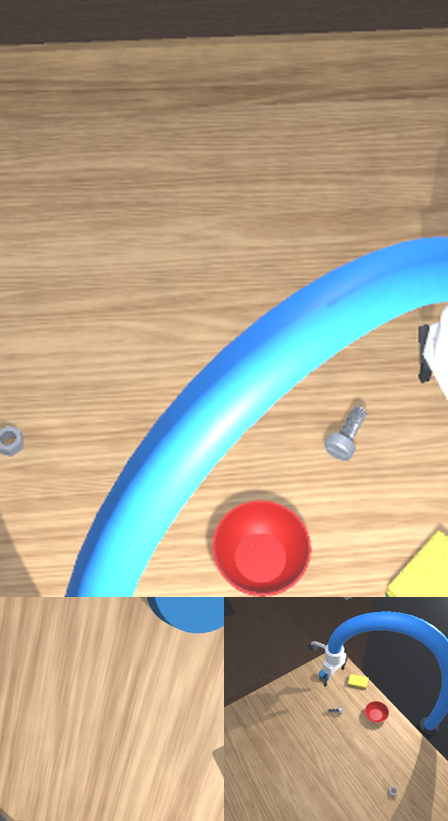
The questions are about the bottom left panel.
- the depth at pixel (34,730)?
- 27.7 cm
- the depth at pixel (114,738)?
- 27.9 cm
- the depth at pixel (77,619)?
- 25.6 cm
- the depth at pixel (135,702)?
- 27.2 cm
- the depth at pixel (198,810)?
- 29.7 cm
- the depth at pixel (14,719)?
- 27.4 cm
